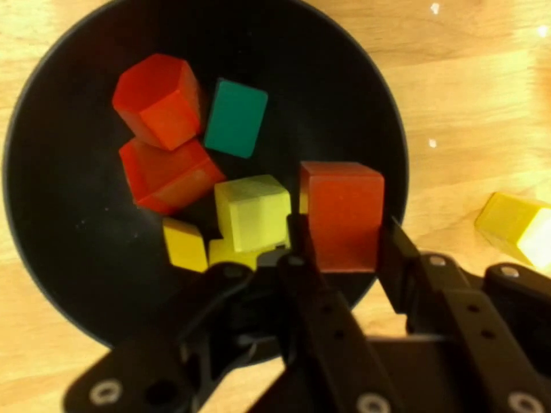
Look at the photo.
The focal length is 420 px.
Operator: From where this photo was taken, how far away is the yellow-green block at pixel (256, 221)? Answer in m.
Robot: 0.210 meters.
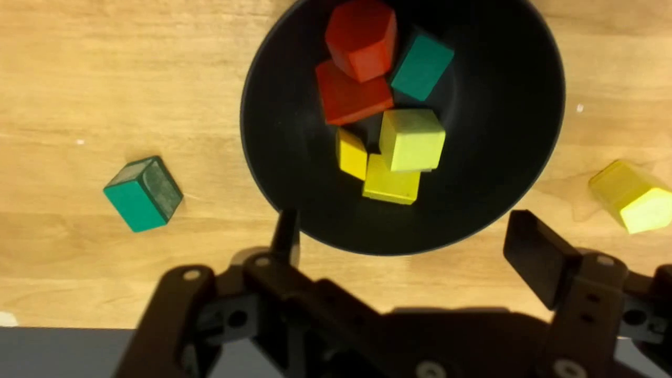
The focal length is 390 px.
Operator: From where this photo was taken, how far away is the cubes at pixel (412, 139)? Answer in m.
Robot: 0.236 meters.
